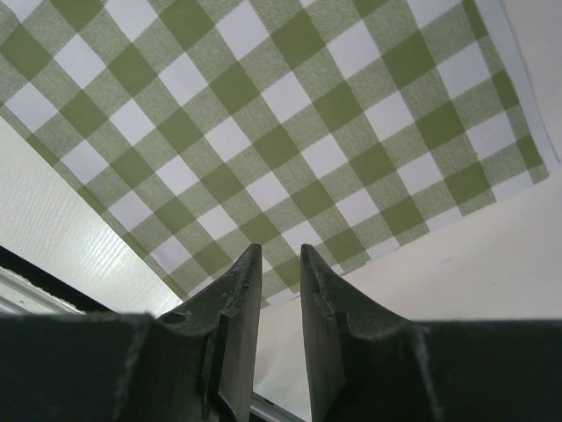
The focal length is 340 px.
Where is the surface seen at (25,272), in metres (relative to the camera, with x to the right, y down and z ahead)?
(-0.244, 0.058, 0.320)

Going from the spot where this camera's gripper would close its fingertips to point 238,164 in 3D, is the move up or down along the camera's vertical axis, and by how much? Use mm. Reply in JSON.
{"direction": "up", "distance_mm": 50}

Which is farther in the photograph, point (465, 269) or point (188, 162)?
point (465, 269)

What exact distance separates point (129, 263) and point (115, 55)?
0.564 ft

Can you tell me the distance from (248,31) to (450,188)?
17.4cm

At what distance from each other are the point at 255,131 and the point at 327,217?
86 millimetres

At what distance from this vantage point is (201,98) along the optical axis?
225 mm

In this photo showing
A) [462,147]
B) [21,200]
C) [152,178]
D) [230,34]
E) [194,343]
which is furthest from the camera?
[21,200]

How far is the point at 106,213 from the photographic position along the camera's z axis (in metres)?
0.273

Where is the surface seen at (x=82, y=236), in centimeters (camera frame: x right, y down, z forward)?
(-17.3, 2.1, 29.3)

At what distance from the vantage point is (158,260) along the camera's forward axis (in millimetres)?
294

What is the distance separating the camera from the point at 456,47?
0.203 m

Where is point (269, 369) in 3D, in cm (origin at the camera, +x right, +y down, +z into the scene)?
(-1.5, 16.6, 35.8)

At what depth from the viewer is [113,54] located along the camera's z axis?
0.216 m

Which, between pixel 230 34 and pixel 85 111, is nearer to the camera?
pixel 230 34

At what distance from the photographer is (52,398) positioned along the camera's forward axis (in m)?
0.029

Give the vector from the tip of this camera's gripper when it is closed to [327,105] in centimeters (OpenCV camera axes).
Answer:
(3.1, -8.5, 7.4)

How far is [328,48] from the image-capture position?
207 mm

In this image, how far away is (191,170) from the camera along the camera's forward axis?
0.829 feet

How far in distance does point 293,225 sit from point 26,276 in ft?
0.860

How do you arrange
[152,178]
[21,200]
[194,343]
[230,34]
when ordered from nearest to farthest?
1. [194,343]
2. [230,34]
3. [152,178]
4. [21,200]

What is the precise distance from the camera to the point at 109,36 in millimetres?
211

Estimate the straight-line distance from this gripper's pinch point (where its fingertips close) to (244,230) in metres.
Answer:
0.131

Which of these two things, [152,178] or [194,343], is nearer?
[194,343]

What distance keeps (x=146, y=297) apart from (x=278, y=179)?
7.00 inches

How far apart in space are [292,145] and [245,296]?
16.3cm

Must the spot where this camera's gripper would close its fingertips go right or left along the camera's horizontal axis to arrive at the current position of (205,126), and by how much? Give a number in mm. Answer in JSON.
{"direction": "left", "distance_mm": 52}
